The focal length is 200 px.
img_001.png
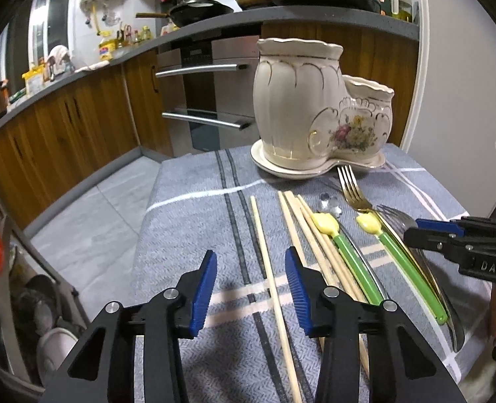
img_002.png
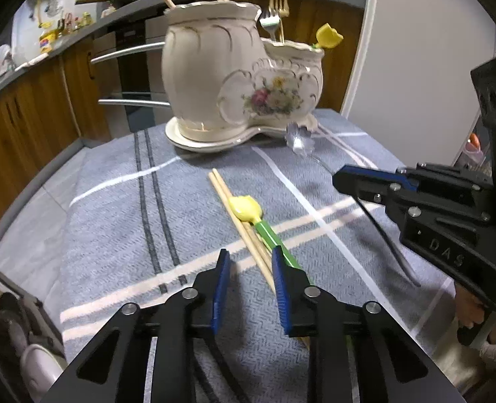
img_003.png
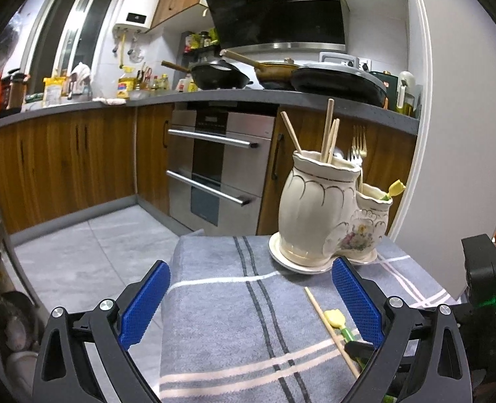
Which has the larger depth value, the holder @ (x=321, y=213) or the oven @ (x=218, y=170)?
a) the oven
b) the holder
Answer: a
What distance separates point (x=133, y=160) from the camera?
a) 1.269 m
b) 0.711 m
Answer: a
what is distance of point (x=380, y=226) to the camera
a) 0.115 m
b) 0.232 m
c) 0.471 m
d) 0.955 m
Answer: b
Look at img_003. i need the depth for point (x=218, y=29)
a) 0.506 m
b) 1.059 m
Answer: b
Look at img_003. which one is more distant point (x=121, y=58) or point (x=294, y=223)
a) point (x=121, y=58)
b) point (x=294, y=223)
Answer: a
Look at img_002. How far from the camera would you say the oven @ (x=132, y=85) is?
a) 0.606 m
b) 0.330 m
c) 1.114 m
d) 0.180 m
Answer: a
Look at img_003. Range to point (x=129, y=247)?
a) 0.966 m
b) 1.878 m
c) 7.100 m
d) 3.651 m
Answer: a
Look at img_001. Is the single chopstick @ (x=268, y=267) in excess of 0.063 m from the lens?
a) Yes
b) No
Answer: a
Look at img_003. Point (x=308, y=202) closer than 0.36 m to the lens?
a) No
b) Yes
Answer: b
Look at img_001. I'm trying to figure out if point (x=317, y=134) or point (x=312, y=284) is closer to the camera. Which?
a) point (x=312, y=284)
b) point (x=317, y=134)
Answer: a
